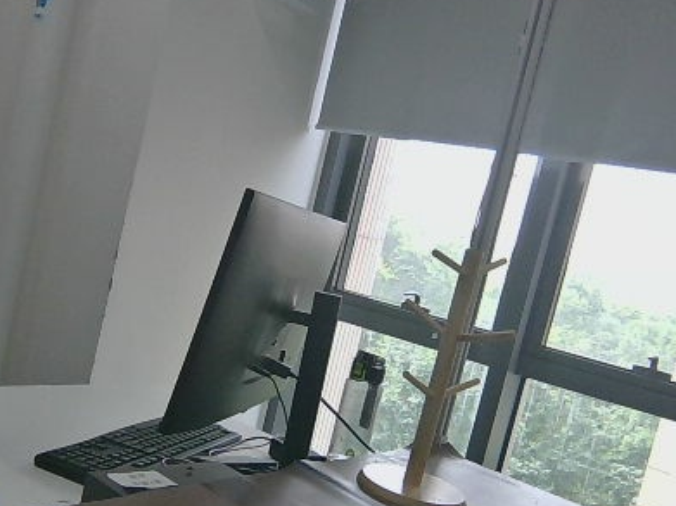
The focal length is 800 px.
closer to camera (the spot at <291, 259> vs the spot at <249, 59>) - the spot at <291, 259>
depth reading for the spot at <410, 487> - 1.09 m
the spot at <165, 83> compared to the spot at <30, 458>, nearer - the spot at <30, 458>
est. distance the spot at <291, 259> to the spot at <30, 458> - 0.49 m
